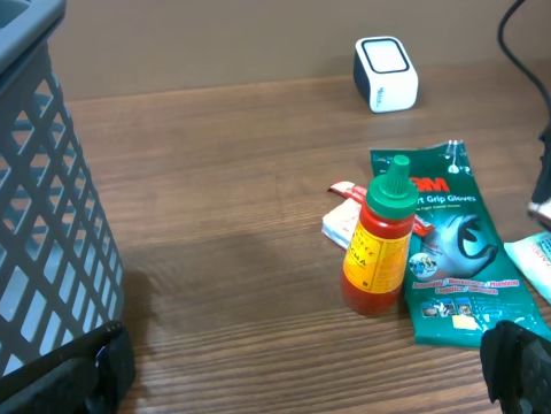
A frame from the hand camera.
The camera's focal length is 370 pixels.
1. I need the actual distance from pixel column 423, row 92 to pixel column 289, row 317, not the on-screen one. Use inches. A rough figure will do. Format: JSON
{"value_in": 21}
2. Which object lies further away from the lens, pixel column 257, row 357 or pixel column 148, row 251? Format: JSON
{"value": "pixel column 148, row 251"}
3. Which has the larger depth value, pixel column 241, row 242 or pixel column 66, row 55? Format: JSON
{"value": "pixel column 66, row 55"}
